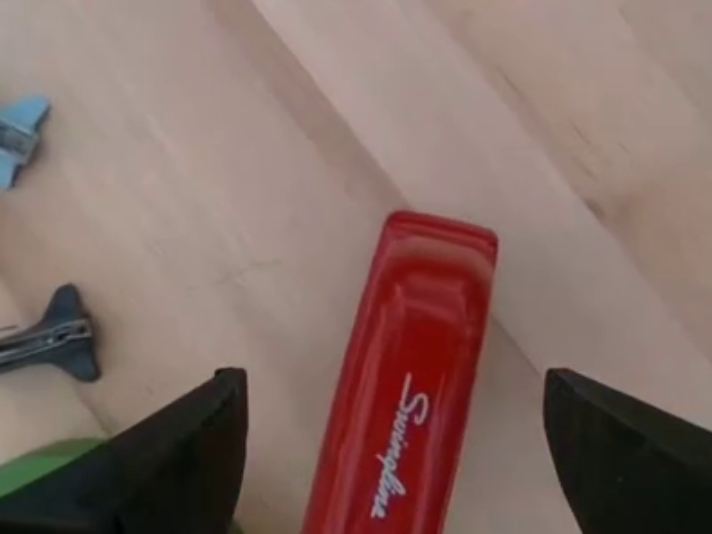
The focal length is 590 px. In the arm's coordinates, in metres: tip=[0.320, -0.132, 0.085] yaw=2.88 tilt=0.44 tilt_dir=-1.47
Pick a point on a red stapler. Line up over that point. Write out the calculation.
Red stapler: pixel (390, 451)
Where the gripper would land: (413, 385)
Gap right in the picture ≈ -0.005 m
Gap up in the picture ≈ -0.016 m
Picture right, in the arm's axes = (cos(yaw), sin(yaw)) = (cos(2.88), sin(2.88)) = (-0.966, 0.259)
Picture up, in the arm's axes = (-sin(yaw), cos(yaw)) = (-0.259, -0.966)
Move = gap right × picture right + gap up × picture up = -0.005 × (-0.966, 0.259) + (-0.016) × (-0.259, -0.966) = (0.009, 0.014) m
Target = tip + move = (0.320, -0.132) + (0.009, 0.014) = (0.329, -0.118) m
Length of the move = √(0.009² + 0.014²) = 0.017 m
Lined up before the move (within 0.02 m)? 0.017 < 0.02, so yes
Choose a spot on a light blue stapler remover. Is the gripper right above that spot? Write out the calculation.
Light blue stapler remover: pixel (2, 128)
Where the gripper would land: (413, 385)
Gap right in the picture ≈ -0.148 m
Gap up in the picture ≈ 0.086 m
Picture right, in the arm's axes = (cos(yaw), sin(yaw)) = (cos(2.88), sin(2.88)) = (-0.966, 0.259)
Picture up, in the arm's axes = (-sin(yaw), cos(yaw)) = (-0.259, -0.966)
Move = gap right × picture right + gap up × picture up = -0.148 × (-0.966, 0.259) + 0.086 × (-0.259, -0.966) = (0.121, -0.121) m
Target = tip + move = (0.320, -0.132) + (0.121, -0.121) = (0.441, -0.253) m
Length of the move = √(0.121² + (-0.121)²) = 0.171 m
Lined up (within 0.02 m)? 0.171 ≥ 0.02, so no
